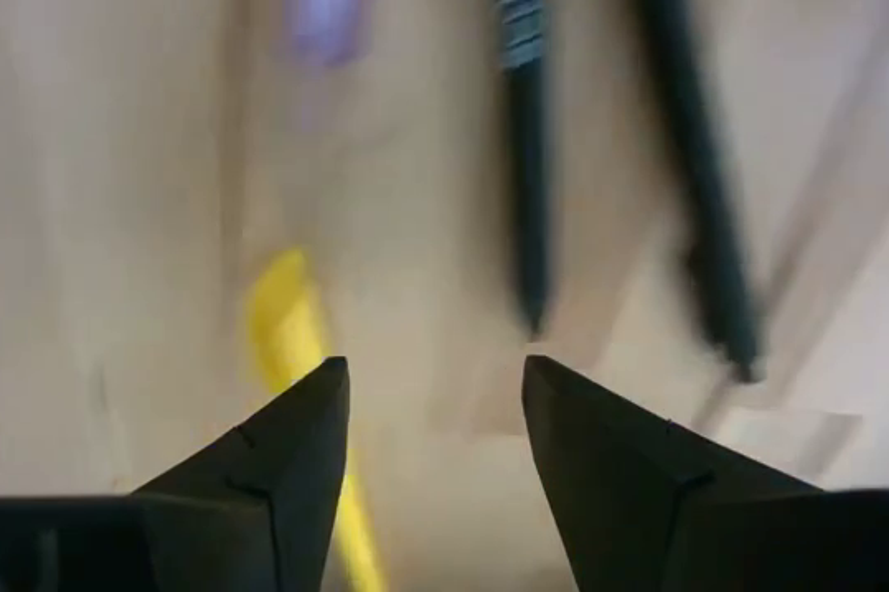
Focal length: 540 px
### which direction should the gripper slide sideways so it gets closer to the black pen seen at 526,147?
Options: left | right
right

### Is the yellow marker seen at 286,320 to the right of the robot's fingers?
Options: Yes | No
No

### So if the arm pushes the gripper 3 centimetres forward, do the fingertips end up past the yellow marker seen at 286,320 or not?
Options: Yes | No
Yes

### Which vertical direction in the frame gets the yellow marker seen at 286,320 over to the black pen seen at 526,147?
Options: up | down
up

